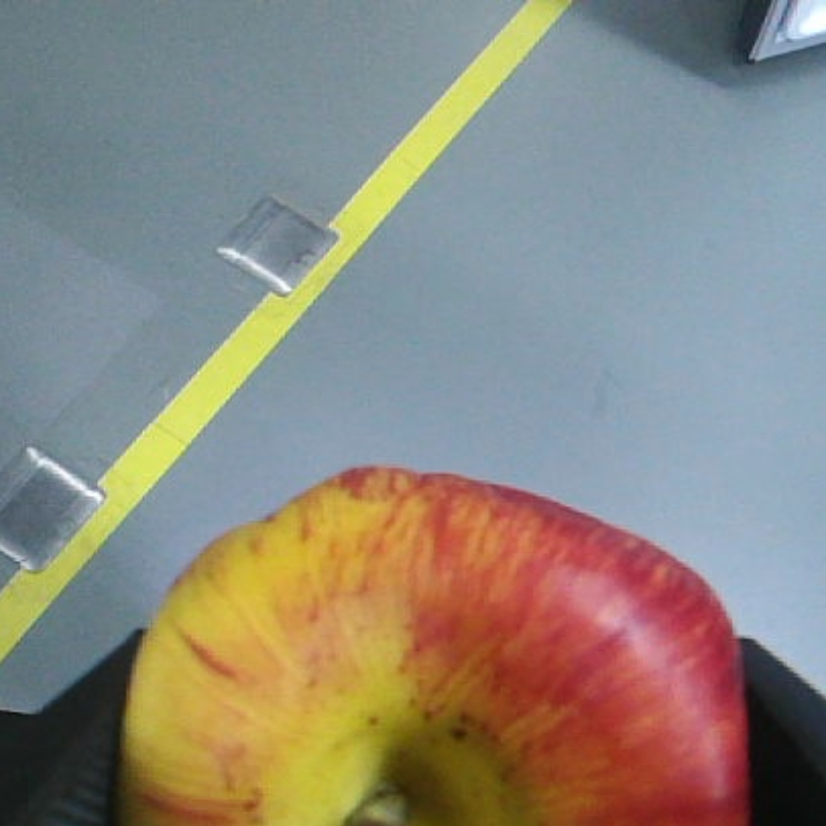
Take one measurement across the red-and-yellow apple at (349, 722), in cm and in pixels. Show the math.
Physical size ≈ 6.2 cm
Endpoints: (125, 722), (745, 722)
Size in pixels = 745 − 125 = 620 px
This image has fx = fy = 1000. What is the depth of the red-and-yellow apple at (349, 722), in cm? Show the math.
Distance = focal length × physical size / size in pixels = 1000 × 6.2 / 620 = 10.0 cm
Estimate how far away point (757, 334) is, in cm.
126.5
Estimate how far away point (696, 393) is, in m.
1.229
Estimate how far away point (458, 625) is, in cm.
9.8
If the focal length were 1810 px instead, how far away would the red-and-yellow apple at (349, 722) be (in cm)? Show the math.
Distance = focal length × physical size / size in pixels = 1810 × 6.2 / 620 = 18.1 cm
